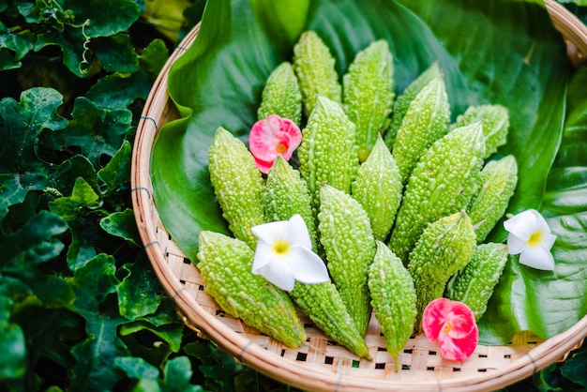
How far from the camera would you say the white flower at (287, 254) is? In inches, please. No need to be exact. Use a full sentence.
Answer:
The depth of the white flower at (287, 254) is 27 inches.
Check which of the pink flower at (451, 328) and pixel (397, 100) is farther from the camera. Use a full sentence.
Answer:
Of the pair the pink flower at (451, 328) and pixel (397, 100), the one farther out is pixel (397, 100).
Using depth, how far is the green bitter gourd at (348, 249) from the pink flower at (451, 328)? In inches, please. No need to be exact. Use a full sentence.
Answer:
The estimated distance from the pink flower at (451, 328) to the green bitter gourd at (348, 249) is 4 inches.
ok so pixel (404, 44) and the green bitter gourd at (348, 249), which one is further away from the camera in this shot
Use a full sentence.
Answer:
As for pixel (404, 44) and the green bitter gourd at (348, 249), the farther away is pixel (404, 44).
